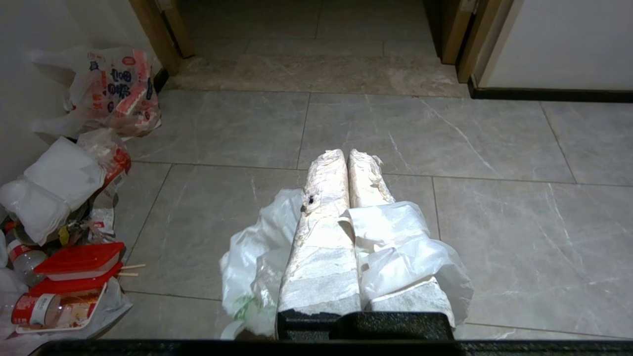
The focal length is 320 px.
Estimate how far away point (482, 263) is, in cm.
77.5
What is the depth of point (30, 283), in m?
0.755
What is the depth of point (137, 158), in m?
1.037
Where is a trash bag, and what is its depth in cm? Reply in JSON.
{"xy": [111, 100], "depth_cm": 98.7}
